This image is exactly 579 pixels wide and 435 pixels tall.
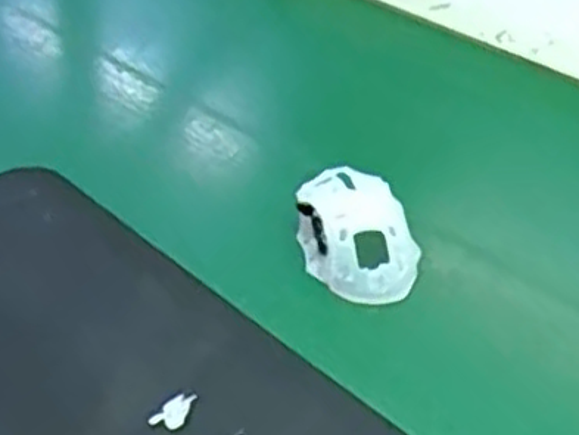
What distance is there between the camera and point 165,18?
1460mm

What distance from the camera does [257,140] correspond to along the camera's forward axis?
1.751 meters

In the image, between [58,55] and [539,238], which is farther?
[539,238]

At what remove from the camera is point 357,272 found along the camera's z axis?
1.848 feet

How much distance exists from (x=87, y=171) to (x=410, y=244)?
1183mm

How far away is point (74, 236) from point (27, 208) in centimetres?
4.2

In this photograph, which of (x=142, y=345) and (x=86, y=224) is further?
(x=86, y=224)

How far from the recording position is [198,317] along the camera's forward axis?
55.6 centimetres

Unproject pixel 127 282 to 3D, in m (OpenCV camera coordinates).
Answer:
(-0.098, 0.039, 0.580)

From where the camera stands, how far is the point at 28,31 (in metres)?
1.281

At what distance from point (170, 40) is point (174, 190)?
388 millimetres

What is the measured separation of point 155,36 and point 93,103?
0.150 metres

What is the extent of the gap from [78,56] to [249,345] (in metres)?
1.032

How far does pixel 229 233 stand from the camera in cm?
191.0

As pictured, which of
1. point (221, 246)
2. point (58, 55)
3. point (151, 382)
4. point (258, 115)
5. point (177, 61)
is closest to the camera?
point (151, 382)

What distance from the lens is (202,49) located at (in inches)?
60.22

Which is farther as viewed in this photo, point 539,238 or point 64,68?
point 539,238

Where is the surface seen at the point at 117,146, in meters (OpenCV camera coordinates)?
(-0.295, -0.121, 1.650)

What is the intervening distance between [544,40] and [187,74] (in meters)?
0.864

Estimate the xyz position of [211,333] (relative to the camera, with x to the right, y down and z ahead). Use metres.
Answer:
(-0.045, 0.067, 0.546)

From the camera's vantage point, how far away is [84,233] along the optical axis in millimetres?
606

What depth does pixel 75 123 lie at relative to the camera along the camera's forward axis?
5.050 ft

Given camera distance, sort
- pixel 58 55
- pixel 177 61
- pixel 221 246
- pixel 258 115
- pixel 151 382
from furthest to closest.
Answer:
pixel 221 246 > pixel 258 115 > pixel 177 61 > pixel 58 55 > pixel 151 382
